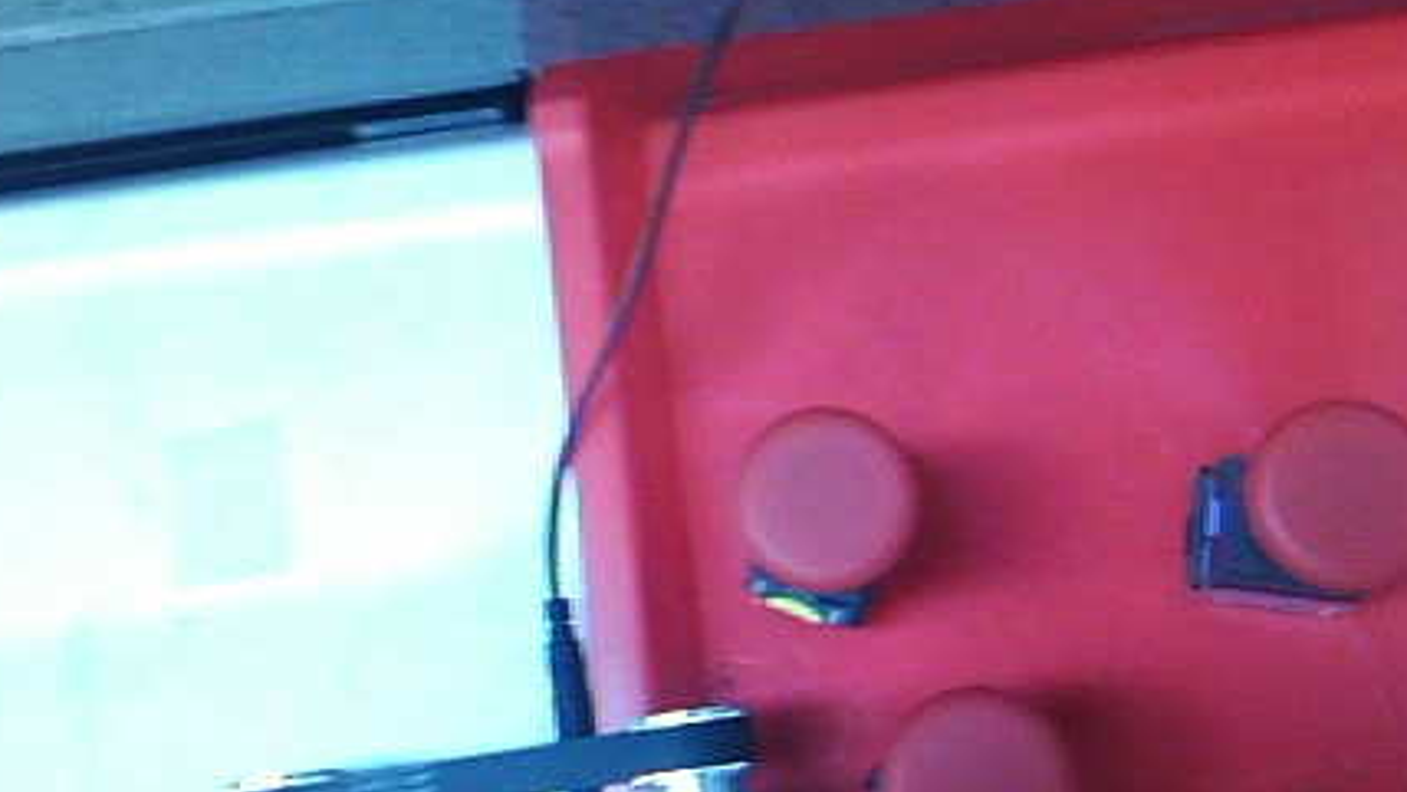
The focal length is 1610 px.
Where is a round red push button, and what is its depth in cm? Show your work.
Location: (1342, 491)
Edges: (1344, 402), (1344, 589)
Size in pixels = 589 - 402 = 187 px
Physical size: about 3.7 cm
Depth = focal length * physical size / size in pixels = 1610 * 3.7 / 187 = 31.9 cm
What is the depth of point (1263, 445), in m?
0.32
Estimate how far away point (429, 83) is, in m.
0.38
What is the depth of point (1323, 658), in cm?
38.6
